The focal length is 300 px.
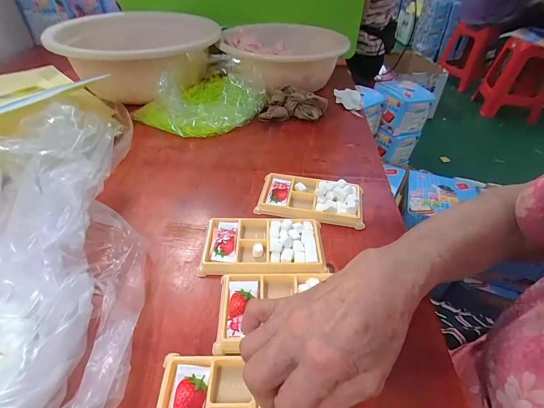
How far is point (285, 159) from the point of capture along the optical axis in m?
0.49

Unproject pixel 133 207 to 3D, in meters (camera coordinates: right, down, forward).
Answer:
(-0.182, 0.004, 0.398)

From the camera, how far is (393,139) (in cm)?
110.2

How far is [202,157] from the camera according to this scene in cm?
48.6

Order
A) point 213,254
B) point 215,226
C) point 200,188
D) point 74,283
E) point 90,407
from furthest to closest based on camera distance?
1. point 200,188
2. point 215,226
3. point 213,254
4. point 74,283
5. point 90,407

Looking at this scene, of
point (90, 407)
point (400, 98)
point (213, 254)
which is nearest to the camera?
point (90, 407)

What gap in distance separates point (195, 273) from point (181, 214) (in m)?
0.10

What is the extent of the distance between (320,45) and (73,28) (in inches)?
21.18

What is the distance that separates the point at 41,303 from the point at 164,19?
25.87 inches

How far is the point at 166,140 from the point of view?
1.720 ft

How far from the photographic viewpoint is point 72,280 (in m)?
0.27

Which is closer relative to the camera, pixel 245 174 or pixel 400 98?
pixel 245 174

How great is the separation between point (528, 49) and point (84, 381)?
8.714 ft

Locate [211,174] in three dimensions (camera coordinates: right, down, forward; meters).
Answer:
(-0.090, -0.045, 0.457)

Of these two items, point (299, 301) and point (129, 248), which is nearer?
point (299, 301)

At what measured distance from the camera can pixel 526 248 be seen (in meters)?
0.30

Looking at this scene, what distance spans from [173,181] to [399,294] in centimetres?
34.0

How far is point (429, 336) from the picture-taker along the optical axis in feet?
0.94

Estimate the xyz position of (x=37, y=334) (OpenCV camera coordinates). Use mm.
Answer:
(-172, 96, 223)

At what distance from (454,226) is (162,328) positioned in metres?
0.28

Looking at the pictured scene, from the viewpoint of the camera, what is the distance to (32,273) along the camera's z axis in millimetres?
262

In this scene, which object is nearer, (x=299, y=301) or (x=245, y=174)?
(x=299, y=301)

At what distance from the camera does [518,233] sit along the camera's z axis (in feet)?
0.96
